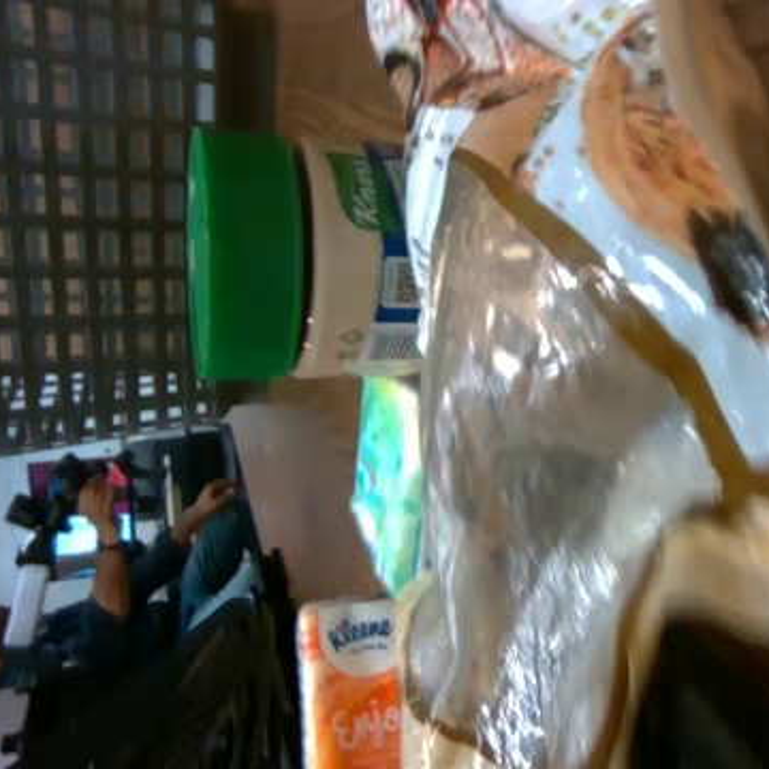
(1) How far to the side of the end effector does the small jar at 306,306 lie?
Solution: 3.7 cm left
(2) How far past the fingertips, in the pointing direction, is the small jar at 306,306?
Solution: 9.6 cm
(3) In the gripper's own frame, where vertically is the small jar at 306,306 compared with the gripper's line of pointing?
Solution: 1.5 cm up
